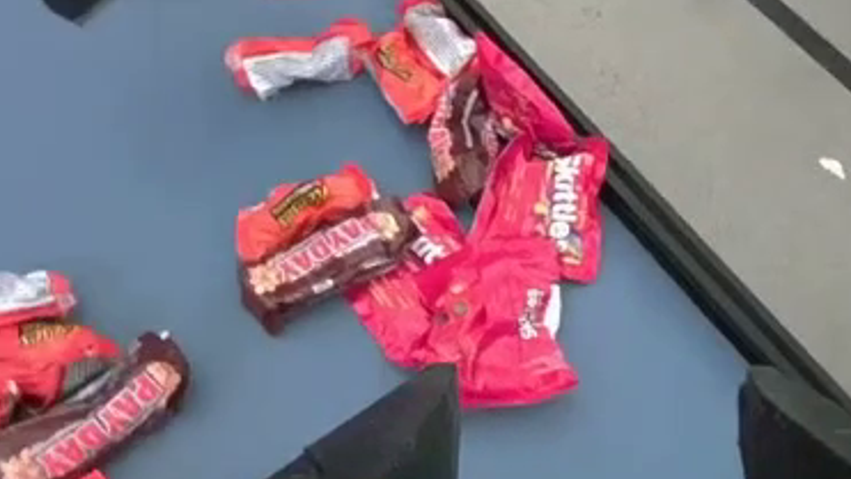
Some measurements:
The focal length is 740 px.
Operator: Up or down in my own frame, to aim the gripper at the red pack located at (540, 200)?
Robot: Down.
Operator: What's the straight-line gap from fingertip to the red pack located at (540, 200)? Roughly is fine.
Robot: 294 mm.
